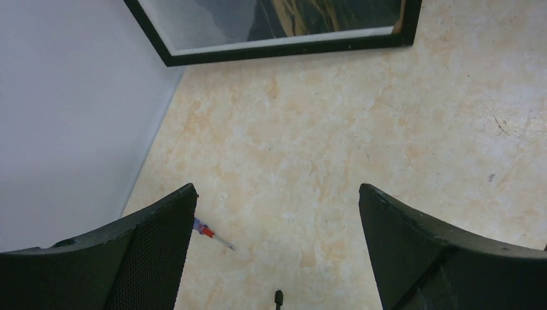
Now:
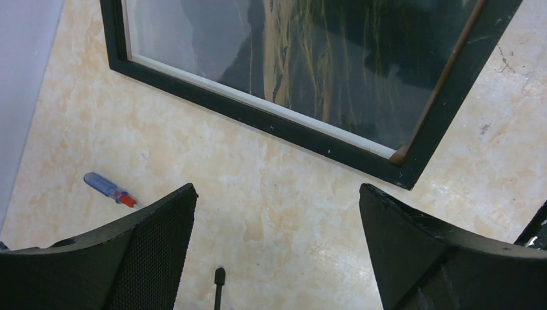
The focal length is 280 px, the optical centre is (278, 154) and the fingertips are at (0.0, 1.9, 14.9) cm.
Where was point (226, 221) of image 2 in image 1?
[285, 250]
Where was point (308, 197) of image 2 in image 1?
[352, 231]
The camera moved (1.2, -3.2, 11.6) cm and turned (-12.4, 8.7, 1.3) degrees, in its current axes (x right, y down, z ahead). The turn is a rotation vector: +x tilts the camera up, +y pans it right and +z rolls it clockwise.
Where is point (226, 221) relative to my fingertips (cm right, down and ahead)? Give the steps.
Match in image 1: (285, 250)
Lens distortion: small
Corrected for the turn = (285, 250) rotated by (12.4, -8.7, -1.3) degrees = (244, 187)
Disparity in y = 187 - 221 = -34 px
Pixels from centre = 187 - 154 = 33 px
Depth = (focal length * move down - pixels from centre * move ahead) / disparity = (280 * (-3.2) - 33 * 11.6) / (-34) = (-896 - 382.8) / (-34) = -1278.8 / (-34) = 37.6 cm
Right of the camera = (x - centre x) * depth / focal length = (226 - 278) * 37.6 / 280 = -7.0 cm
Down from the camera = (y - centre y) * depth / focal length = (221 - 154) * 37.6 / 280 = 9.0 cm
Offset = (right, down, depth) - fingertips = (-7.0, 9.0, 37.6) - (0.0, 1.9, 14.9) = (-7.0, 7.1, 22.7) cm
If I closed now, would that point be between the fingertips? no
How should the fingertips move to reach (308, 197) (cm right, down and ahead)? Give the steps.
Match in image 1: (352, 231)
Lens distortion: small
Corrected for the turn = (352, 231) rotated by (12.4, -8.7, -1.3) degrees = (307, 166)
Disparity in y = 166 - 197 = -31 px
Pixels from centre = 166 - 154 = 12 px
Depth = (focal length * move down - pixels from centre * move ahead) / disparity = (280 * (-3.2) - 12 * 11.6) / (-31) = (-896 - 139.2) / (-31) = -1035.2 / (-31) = 33.4 cm
Right of the camera = (x - centre x) * depth / focal length = (308 - 278) * 33.4 / 280 = 3.6 cm
Down from the camera = (y - centre y) * depth / focal length = (197 - 154) * 33.4 / 280 = 5.1 cm
Offset = (right, down, depth) - fingertips = (3.6, 5.1, 33.4) - (0.0, 1.9, 14.9) = (3.6, 3.2, 18.5) cm
If I closed now, would that point be between the fingertips? no
